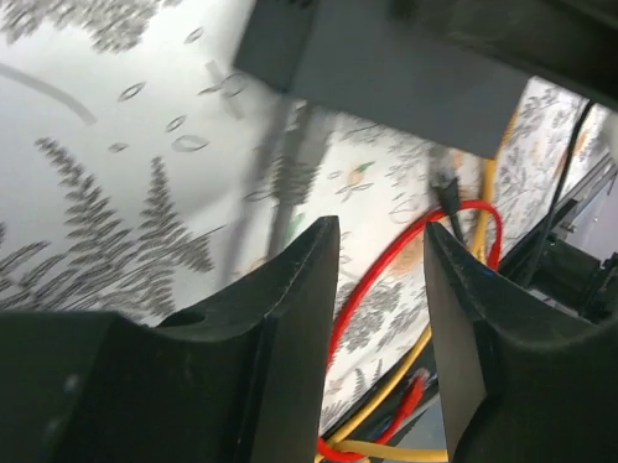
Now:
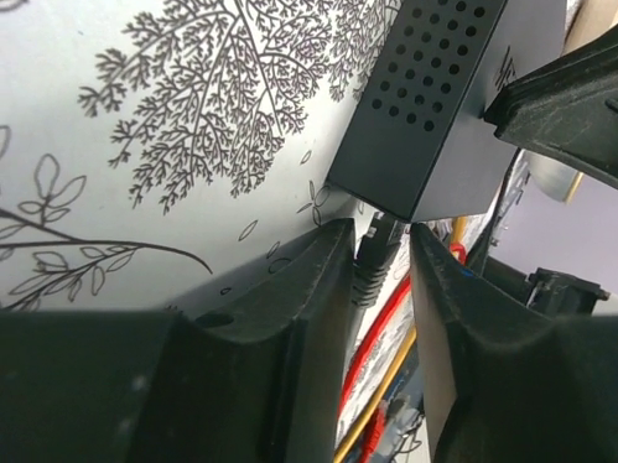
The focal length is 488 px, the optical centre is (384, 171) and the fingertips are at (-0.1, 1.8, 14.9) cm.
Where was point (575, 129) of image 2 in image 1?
[501, 21]
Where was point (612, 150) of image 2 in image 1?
[559, 48]
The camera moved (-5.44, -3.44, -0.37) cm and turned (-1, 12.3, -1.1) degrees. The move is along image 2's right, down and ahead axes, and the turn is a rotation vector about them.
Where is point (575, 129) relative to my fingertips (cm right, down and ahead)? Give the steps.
In image 1: (501, 21)
Lens distortion: small
With the camera's turn undone = (501, 21) rotated by (1, -12.3, 1.1) degrees = (397, 17)
Shift in x = 397 - 575 = -178 px
Pixels from centre = 397 - 384 = 13 px
Depth = (focal length · move right - pixels from centre · move ahead) / shift = (488 · (-5.44) - 13 · (-0.37)) / (-178) = (-2654.72 - (-4.81)) / (-178) = -2649.91 / (-178) = 14.9 cm
Right of the camera = (x - centre x) · depth / focal length = (575 - 384) · 14.9 / 488 = 5.8 cm
Down from the camera = (y - centre y) · depth / focal length = (129 - 171) · 14.9 / 488 = -1.3 cm
Offset = (right, down, depth) - fingertips = (5.8, -1.3, 14.9) - (-0.1, 1.8, 14.9) = (5.9, -3.1, 0.0) cm
If I closed now, would that point be between the fingertips? no
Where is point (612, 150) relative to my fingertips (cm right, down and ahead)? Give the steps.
In image 1: (559, 48)
Lens distortion: small
With the camera's turn undone = (559, 48) rotated by (1, -12.3, 1.1) degrees = (450, 48)
Shift in x = 450 - 612 = -162 px
Pixels from centre = 450 - 384 = 66 px
Depth = (focal length · move right - pixels from centre · move ahead) / shift = (488 · (-5.44) - 66 · (-0.37)) / (-162) = (-2654.72 - (-24.42)) / (-162) = -2630.3 / (-162) = 16.2 cm
Right of the camera = (x - centre x) · depth / focal length = (612 - 384) · 16.2 / 488 = 7.6 cm
Down from the camera = (y - centre y) · depth / focal length = (150 - 171) · 16.2 / 488 = -0.7 cm
Offset = (right, down, depth) - fingertips = (7.6, -0.7, 16.2) - (-0.1, 1.8, 14.9) = (7.7, -2.5, 1.3) cm
If I closed now, would that point be between the fingertips? no
